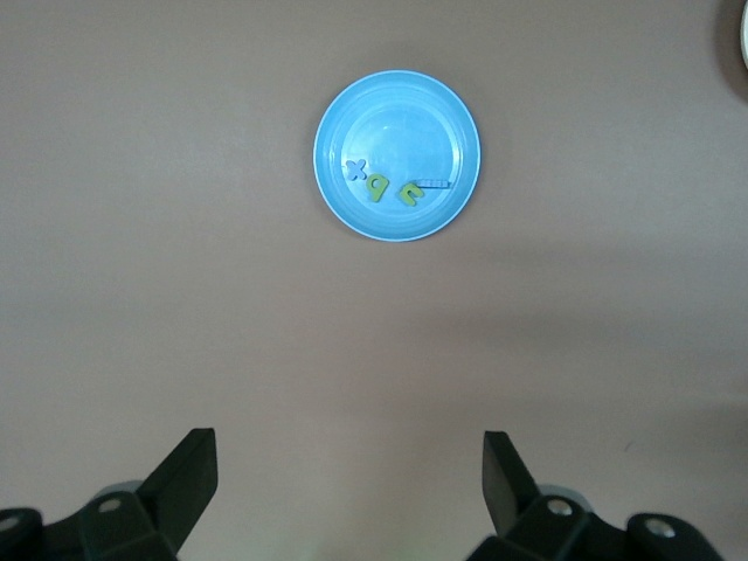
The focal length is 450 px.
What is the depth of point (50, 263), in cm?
60.3
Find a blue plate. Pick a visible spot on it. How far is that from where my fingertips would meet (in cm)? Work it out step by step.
Where the fingertips would meet: at (349, 456), depth ≈ 16.4 cm
Blue plate: at (395, 143), depth ≈ 55.8 cm
Ahead = object depth − fingertip depth = 55.8 − 16.4 = 39.4 cm
Right of the fingertips ≈ 3.2 cm
Down from the fingertips ≈ -23.8 cm
Straight-line distance = √(ahead² + right² + down²) = √(39.4² + 3.2² + (-23.8)²) = 46.1 cm
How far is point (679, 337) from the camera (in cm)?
59.9
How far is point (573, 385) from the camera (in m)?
0.615
